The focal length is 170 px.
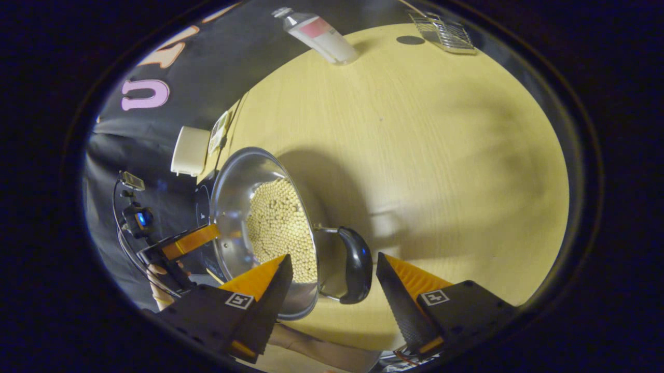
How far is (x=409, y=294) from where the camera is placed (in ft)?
0.241

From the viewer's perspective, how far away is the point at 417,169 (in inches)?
6.42

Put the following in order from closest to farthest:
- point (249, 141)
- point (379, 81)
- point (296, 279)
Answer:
point (379, 81) → point (296, 279) → point (249, 141)

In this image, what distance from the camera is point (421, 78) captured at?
156 millimetres

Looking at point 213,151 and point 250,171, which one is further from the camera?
point 213,151

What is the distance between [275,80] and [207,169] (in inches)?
20.12

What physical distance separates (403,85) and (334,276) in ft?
1.024

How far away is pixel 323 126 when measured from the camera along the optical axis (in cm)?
23.6

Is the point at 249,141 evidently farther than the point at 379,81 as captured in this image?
Yes

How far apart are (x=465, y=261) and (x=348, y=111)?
26.4 cm

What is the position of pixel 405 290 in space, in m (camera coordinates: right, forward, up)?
(0.045, 0.079, -0.070)

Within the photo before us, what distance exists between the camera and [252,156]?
21.5 cm

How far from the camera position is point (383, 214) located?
18.0 centimetres

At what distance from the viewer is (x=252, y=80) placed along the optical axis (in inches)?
15.38

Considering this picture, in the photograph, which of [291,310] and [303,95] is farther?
[303,95]

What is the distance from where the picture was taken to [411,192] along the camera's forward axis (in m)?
0.165

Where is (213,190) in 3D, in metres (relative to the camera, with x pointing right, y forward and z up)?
(-0.235, 0.266, -0.001)

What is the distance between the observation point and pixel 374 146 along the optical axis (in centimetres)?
19.2

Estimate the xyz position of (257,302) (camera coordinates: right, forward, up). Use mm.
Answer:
(-43, 65, -71)

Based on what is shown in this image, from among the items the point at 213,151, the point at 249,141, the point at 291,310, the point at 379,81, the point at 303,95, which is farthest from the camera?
the point at 213,151

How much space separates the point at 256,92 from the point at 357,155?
455 mm

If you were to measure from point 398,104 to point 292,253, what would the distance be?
290mm

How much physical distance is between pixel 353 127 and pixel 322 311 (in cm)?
32.7
